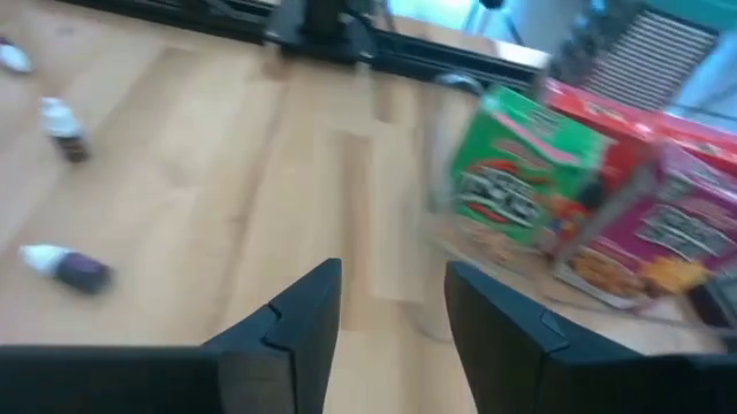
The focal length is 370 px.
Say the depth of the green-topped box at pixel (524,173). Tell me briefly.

Roughly 22.7 centimeters from the viewpoint.

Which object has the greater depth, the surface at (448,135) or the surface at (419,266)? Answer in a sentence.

The more distant is the surface at (448,135).

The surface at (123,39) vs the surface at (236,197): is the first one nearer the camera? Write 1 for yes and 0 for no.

0

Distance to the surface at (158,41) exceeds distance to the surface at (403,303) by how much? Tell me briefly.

About 13.7 centimeters further away.

